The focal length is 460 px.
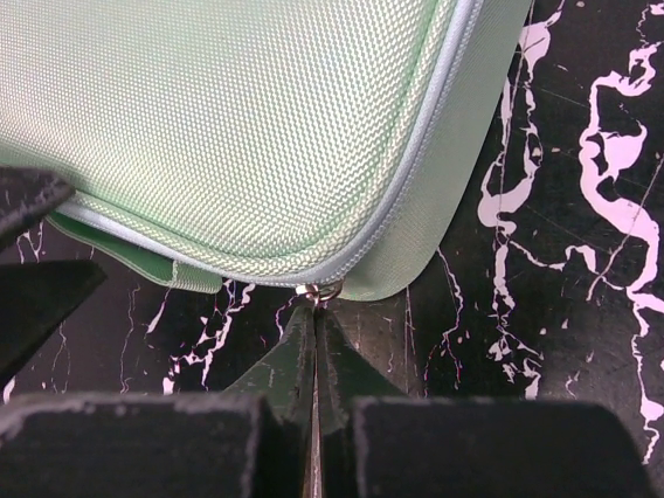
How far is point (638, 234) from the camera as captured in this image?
0.572 feet

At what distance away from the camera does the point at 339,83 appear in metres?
0.119

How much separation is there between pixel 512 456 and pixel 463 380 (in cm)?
16.4

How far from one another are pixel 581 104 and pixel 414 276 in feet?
0.323

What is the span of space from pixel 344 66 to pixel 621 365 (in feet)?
0.476

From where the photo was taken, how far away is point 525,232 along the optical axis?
0.189 meters

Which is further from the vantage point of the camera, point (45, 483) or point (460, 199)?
point (460, 199)

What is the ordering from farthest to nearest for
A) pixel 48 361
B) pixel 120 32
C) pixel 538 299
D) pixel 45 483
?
pixel 48 361, pixel 538 299, pixel 120 32, pixel 45 483

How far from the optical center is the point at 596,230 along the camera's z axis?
17.9 cm

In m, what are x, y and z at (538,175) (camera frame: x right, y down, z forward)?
(0.085, -0.030, 0.192)

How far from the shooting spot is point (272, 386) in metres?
0.084

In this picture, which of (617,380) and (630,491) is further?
(617,380)

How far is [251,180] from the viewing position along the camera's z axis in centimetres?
12.5

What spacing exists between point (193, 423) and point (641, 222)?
192mm

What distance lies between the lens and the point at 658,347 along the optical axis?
0.165 m

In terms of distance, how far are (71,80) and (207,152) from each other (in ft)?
0.218

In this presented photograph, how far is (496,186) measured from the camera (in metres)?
0.197

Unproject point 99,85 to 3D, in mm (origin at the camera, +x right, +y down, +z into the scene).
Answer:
(-77, -54, 150)

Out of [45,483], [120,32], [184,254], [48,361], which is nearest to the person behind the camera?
[45,483]

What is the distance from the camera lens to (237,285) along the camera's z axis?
0.233 meters

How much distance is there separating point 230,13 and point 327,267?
8.2cm

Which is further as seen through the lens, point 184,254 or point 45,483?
point 184,254

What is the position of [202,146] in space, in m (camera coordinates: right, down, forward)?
(-0.037, -0.029, 0.132)
